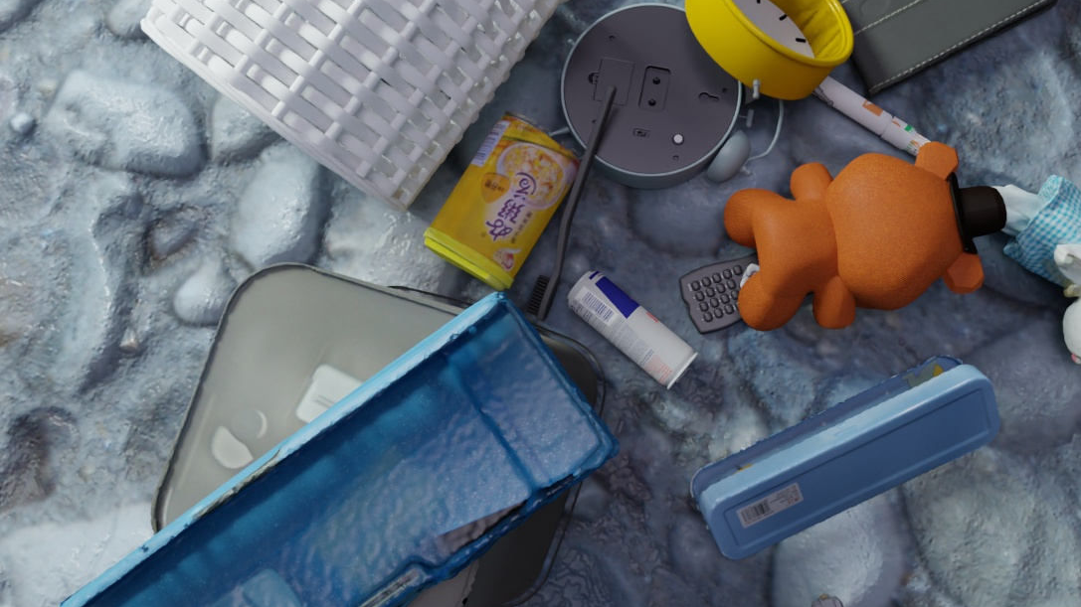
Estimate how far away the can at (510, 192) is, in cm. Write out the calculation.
Opposite edges: (547, 134), (462, 269)
Actual size across the line of sight ≈ 10.8 cm
Size in the image = √((547 − 462)² + (269 − 134)²) = 160 px
Focal length ≈ 910 px
Depth = focal length × actual size ÷ size in the image = 910 × 10.8 ÷ 160 = 61.4 cm
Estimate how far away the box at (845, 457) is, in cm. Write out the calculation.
Opposite edges: (705, 522), (992, 385)
Actual size across the line of sight ≈ 21.5 cm
Size in the image = √((992 − 705)² + (522 − 385)²) = 318 px
Depth = focal length × actual size ÷ size in the image = 910 × 21.5 ÷ 318 = 61.5 cm
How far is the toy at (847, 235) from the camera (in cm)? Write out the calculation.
Opposite edges: (733, 240), (1000, 196)
Actual size across the line of sight ≈ 17.5 cm
Size in the image = √((1000 − 733)² + (240 − 196)²) = 271 px
Depth = focal length × actual size ÷ size in the image = 910 × 17.5 ÷ 271 = 58.8 cm
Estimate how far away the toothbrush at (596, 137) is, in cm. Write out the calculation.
Opposite edges: (615, 93), (535, 317)
Actual size across the line of sight ≈ 16.0 cm
Size in the image = √((615 − 535)² + (317 − 93)²) = 238 px
Depth = focal length × actual size ÷ size in the image = 910 × 16.0 ÷ 238 = 61.2 cm
